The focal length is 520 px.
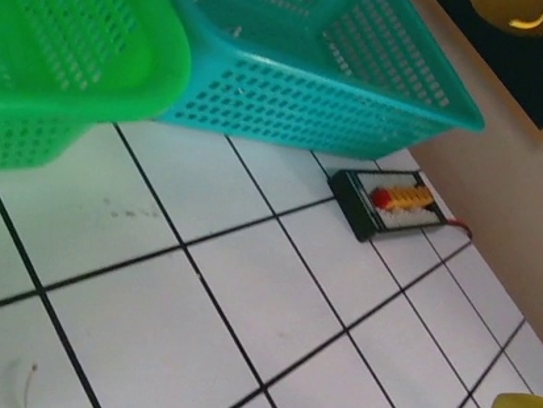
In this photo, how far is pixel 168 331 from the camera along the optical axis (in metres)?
0.285

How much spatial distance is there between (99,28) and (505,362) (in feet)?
1.531

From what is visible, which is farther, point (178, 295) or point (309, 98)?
point (309, 98)

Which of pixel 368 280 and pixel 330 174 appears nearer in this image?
pixel 368 280

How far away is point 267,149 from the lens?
17.70 inches

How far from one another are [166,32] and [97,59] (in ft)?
0.164

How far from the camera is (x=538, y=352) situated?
573mm

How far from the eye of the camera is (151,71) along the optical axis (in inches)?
10.00

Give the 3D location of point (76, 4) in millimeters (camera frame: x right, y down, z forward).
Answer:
(-115, -118, 302)

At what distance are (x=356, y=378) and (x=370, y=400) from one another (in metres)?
0.017

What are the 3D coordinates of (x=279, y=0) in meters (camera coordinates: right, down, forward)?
(0.007, -0.224, 0.588)

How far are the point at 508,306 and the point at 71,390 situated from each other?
499 millimetres

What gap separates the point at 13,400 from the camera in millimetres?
213

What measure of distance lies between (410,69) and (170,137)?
0.985 feet

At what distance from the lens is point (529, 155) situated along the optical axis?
634mm

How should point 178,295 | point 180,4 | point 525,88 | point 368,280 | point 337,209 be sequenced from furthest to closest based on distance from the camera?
point 525,88 → point 337,209 → point 368,280 → point 178,295 → point 180,4

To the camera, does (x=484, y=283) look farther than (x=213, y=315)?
Yes

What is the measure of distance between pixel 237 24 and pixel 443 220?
0.953 ft

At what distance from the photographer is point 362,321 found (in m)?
0.403

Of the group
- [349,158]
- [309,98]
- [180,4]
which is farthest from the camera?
[349,158]

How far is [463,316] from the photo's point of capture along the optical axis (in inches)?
20.03

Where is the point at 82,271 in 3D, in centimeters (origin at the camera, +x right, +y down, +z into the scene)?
(-10.2, 3.6, 27.0)

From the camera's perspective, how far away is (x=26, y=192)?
274 mm
